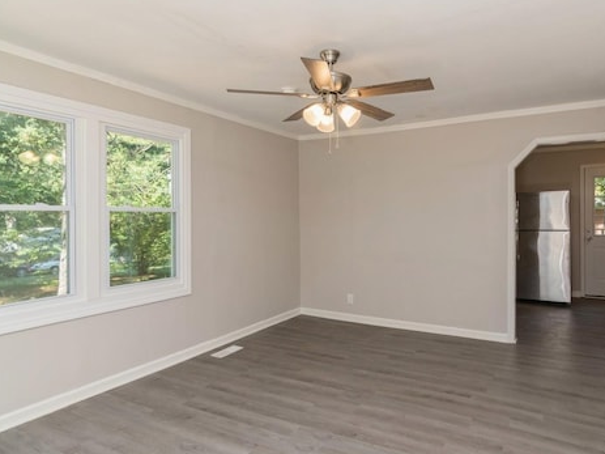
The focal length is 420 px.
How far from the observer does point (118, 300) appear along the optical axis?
3587 millimetres

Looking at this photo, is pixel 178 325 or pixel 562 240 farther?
pixel 562 240

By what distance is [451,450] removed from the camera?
2.47m

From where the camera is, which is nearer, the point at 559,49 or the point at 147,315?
the point at 559,49

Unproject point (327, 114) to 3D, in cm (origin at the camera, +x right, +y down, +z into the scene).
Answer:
(17, -74, 276)

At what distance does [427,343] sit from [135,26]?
394 centimetres

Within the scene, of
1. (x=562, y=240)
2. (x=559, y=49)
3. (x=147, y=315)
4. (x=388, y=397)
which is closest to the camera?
(x=559, y=49)

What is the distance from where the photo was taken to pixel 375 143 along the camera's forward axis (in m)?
5.26

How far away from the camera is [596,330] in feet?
16.0

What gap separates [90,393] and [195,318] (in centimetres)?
116

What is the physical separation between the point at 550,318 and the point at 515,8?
15.2 feet

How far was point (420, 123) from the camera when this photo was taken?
4.90 meters

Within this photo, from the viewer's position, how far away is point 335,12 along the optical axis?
229 cm

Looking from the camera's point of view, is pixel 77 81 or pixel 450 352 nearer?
pixel 77 81

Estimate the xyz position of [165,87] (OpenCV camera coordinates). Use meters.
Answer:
(-1.18, -1.21, 3.69)

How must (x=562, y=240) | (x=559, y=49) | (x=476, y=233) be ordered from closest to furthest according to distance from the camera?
(x=559, y=49)
(x=476, y=233)
(x=562, y=240)

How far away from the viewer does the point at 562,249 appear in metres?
6.31

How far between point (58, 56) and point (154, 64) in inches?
25.1

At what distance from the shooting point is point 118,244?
12.1 ft

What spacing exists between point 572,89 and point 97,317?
176 inches

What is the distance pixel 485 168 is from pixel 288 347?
2.91 m

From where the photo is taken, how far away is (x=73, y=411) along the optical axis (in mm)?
3089

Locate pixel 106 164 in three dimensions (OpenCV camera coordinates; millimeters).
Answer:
(-1592, -514, 3514)
